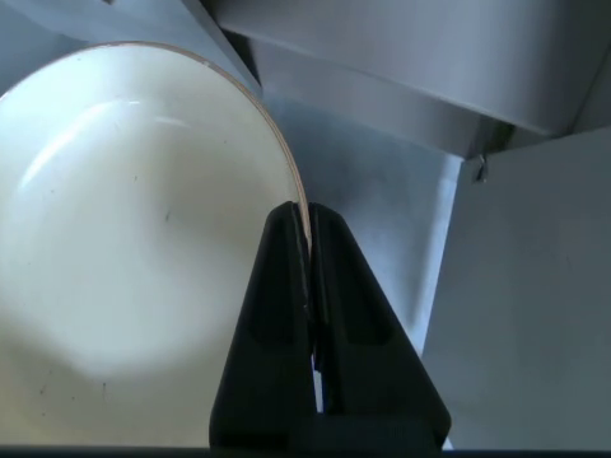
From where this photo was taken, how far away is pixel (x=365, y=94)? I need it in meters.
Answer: The depth is 0.664 m.
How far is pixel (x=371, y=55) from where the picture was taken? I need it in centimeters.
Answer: Roughly 42.9 cm from the viewpoint.
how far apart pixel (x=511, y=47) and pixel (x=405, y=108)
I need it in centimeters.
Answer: Approximately 24.9 cm.
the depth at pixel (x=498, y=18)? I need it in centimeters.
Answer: The depth is 41.5 cm.
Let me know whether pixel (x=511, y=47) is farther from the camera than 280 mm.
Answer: Yep
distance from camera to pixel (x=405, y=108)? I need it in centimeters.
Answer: About 66.5 cm.
